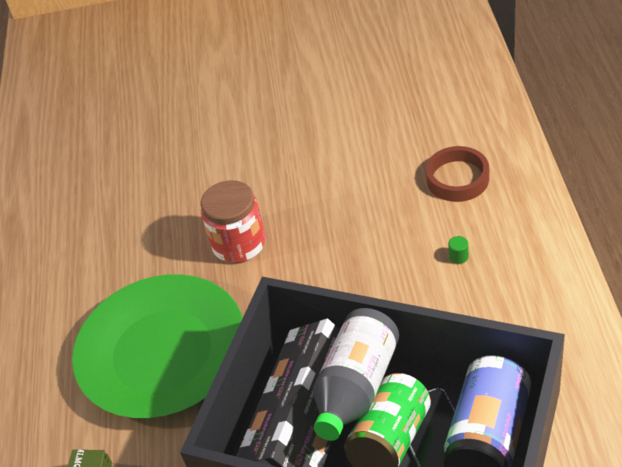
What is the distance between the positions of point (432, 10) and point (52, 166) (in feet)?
2.341

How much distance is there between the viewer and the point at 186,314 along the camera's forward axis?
4.698 ft

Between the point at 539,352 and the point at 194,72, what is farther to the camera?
the point at 194,72

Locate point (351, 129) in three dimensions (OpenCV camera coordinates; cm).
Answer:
(6.5, -16.6, 164.5)

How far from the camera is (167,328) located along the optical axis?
1.420 m

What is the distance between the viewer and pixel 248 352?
1273 mm

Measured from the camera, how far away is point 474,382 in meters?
1.208

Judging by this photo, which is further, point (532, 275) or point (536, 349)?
point (532, 275)

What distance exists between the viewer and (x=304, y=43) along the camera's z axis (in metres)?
1.810

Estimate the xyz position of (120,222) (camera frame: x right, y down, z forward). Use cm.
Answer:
(-29.2, -1.6, 157.4)

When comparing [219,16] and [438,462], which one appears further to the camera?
[219,16]

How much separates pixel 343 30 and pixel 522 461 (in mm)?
890

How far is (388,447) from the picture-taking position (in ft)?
3.752

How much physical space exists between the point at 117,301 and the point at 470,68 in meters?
0.702

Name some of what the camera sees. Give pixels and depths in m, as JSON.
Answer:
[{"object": "jar", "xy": [232, 221], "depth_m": 1.424}, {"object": "cylinder", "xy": [458, 250], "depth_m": 1.411}, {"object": "can", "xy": [389, 423], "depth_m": 1.165}]

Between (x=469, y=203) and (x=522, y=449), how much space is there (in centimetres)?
41.1

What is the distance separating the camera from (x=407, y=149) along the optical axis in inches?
62.91

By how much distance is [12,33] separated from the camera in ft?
6.382
